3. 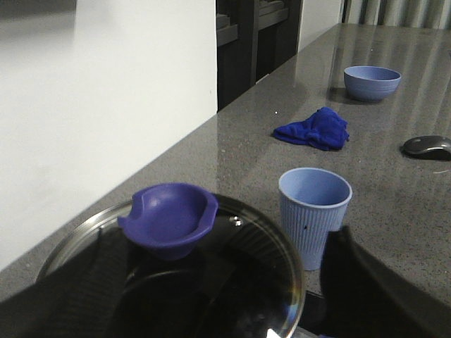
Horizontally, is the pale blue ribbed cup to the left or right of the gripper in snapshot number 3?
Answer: Right.
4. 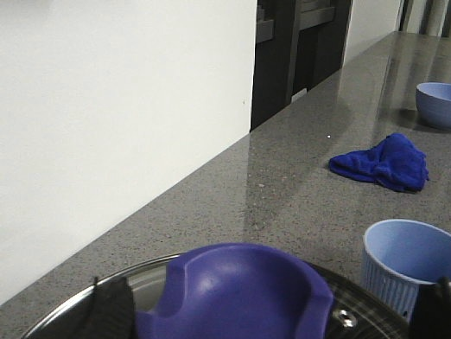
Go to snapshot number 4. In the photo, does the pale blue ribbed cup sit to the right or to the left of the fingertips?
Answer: Right.
